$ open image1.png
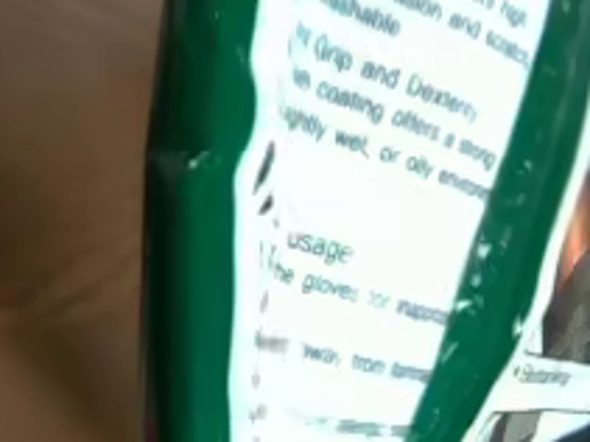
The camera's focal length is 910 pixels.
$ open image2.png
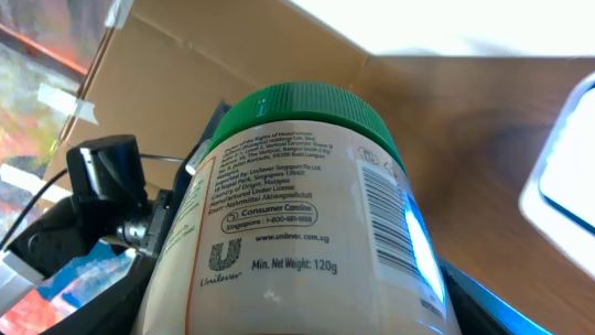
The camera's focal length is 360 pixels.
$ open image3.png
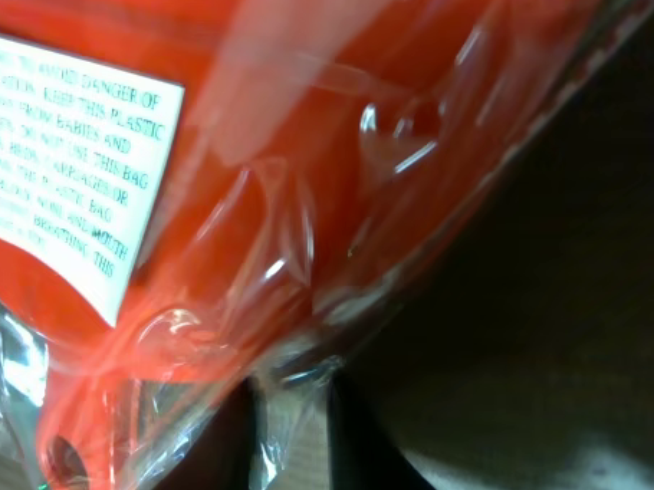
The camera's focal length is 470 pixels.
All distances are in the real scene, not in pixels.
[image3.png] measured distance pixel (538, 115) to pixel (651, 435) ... 0.052 meters.
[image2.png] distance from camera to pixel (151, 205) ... 0.397 meters.
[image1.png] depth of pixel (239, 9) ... 0.080 meters.
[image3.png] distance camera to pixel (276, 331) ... 0.086 meters.
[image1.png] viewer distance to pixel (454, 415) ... 0.149 meters.
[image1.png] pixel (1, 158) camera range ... 0.586 meters.
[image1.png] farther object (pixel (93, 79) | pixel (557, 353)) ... Pixel (93, 79).
